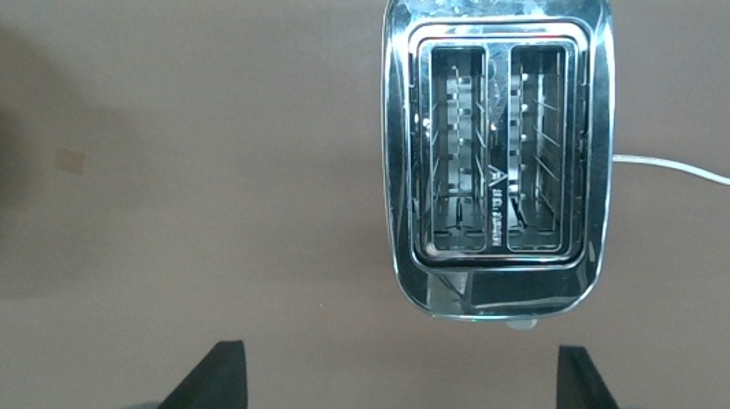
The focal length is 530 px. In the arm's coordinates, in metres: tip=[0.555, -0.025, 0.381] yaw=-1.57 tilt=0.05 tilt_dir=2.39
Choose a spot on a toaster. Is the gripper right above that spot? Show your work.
Toaster: at (496, 157)
Going straight down, the gripper lands at: (433, 205)
Gap right in the picture ≈ 0.044 m
Gap up in the picture ≈ 0.033 m
Picture right, in the arm's axes = (cos(yaw), sin(yaw)) = (cos(-1.57), sin(-1.57)) = (0.001, -1.000)
Picture up, in the arm's axes = (-sin(yaw), cos(yaw)) = (1.000, 0.001)
Move = gap right · picture right + gap up · picture up = 0.044 · (0.001, -1.000) + 0.033 · (1.000, 0.001) = (0.033, -0.044) m
New position = tip + move = (0.555, -0.025) + (0.033, -0.044) = (0.588, -0.069) m
Distance to move = √(0.033² + (-0.044)²) = 0.055 m
Lined up (within 0.02 m)? 0.055 ≥ 0.02, so no
